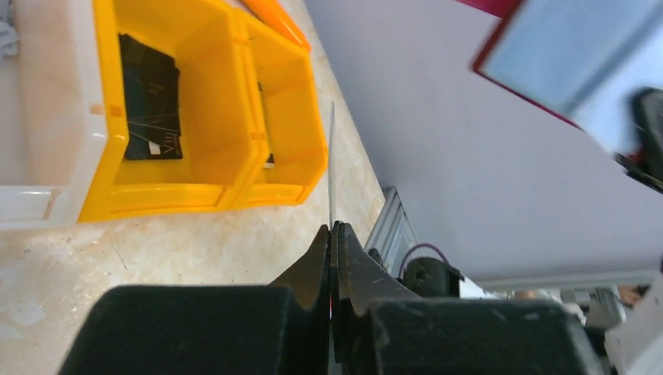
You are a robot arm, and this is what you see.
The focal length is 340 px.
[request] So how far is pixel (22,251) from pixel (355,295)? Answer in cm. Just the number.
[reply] 23.7
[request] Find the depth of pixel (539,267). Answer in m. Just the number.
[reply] 0.763
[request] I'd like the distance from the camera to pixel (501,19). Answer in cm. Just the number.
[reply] 23.5
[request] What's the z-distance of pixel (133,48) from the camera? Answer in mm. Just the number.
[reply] 288
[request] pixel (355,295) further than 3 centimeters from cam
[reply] yes
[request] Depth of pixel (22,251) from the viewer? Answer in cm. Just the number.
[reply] 20.4
